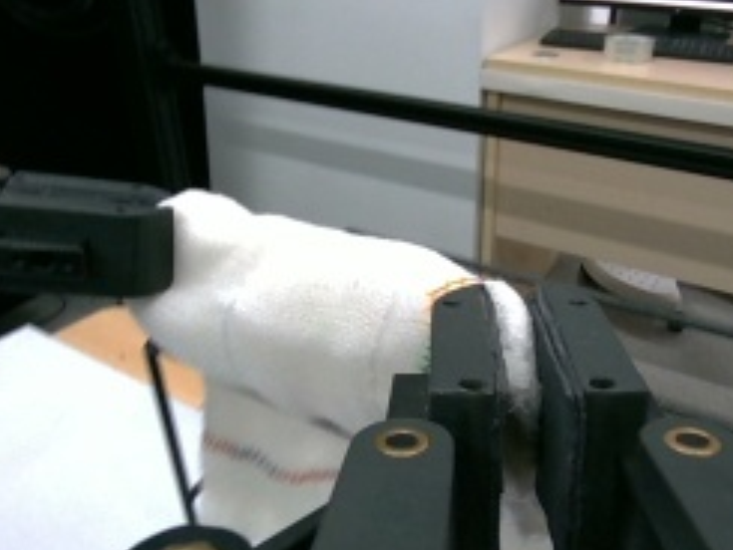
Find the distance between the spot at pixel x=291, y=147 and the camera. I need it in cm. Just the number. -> 182.8
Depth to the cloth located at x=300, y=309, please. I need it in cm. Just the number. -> 14.9
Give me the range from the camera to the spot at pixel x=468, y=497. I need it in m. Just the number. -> 0.076
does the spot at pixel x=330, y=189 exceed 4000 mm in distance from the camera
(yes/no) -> No
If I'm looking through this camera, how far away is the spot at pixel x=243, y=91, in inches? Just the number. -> 56.4
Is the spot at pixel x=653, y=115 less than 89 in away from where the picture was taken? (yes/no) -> Yes
